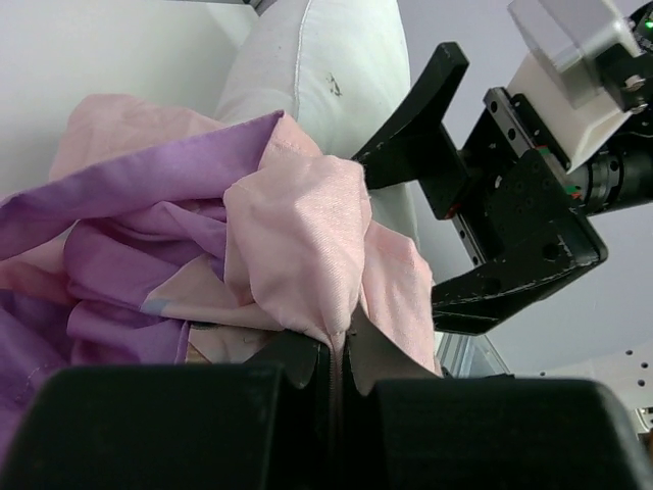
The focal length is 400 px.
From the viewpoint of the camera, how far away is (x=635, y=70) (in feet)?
0.473

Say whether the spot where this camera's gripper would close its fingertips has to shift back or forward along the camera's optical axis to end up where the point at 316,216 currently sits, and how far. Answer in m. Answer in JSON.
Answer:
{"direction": "back", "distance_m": 0.037}

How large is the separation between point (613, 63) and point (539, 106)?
0.170ft

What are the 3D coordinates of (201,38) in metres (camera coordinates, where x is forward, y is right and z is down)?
(0.579, -0.191, -0.304)

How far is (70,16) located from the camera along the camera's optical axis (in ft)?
1.410

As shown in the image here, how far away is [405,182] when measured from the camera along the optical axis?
0.289m

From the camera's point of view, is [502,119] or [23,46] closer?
[502,119]

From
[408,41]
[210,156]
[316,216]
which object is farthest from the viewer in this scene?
[408,41]

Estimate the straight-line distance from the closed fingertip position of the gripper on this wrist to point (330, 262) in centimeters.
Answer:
4.6

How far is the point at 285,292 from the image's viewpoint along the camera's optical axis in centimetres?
11.1

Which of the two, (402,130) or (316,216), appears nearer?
(316,216)

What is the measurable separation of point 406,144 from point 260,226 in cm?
16.5

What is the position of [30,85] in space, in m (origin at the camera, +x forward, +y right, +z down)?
(0.368, -0.281, -0.150)

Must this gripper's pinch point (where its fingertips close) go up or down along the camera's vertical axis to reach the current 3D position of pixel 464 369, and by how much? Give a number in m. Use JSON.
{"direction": "down", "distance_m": 0.217}

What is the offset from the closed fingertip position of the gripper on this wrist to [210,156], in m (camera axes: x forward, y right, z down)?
(0.011, -0.050, -0.055)

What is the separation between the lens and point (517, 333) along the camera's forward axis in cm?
85.3

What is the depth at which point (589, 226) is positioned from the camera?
17.0 cm

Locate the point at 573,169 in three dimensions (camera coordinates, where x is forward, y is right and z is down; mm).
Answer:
(211, 130, -40)

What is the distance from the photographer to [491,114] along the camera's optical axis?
221mm

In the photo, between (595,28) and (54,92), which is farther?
(54,92)

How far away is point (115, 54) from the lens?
17.83 inches

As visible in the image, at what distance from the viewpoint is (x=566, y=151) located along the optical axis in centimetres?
18.8

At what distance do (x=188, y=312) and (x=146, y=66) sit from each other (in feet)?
1.476

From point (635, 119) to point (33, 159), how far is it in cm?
44.1

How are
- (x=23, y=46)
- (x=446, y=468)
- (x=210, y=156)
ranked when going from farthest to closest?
(x=23, y=46) > (x=210, y=156) > (x=446, y=468)

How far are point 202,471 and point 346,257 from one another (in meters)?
0.083

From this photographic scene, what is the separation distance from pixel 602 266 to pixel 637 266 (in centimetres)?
5.1
